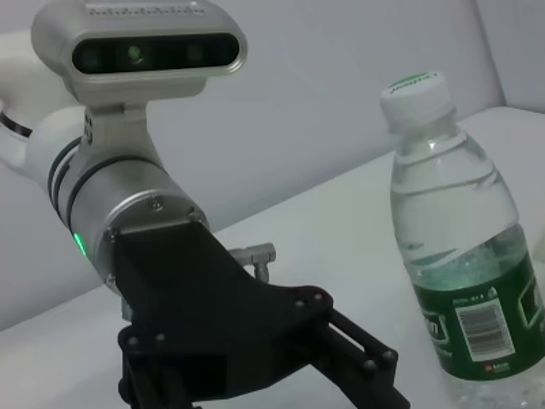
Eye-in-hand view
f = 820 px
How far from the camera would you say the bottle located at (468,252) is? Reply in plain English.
Roughly 38.4 cm from the viewpoint.

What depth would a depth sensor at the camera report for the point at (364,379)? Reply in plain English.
Maybe 29.1 cm.

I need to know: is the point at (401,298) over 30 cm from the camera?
Yep

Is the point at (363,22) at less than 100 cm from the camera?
Yep

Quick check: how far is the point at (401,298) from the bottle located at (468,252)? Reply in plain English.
20.0 cm or so.

